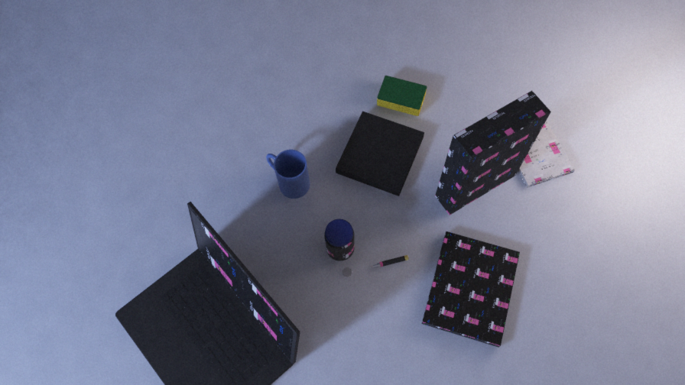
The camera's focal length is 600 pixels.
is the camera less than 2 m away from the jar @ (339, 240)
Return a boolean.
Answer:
true
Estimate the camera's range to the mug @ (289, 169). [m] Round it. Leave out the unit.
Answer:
1.4
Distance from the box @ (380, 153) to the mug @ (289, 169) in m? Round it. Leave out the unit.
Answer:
0.2
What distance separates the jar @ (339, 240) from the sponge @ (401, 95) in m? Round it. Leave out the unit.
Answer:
0.4
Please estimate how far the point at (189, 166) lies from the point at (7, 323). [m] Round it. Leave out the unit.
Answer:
0.5
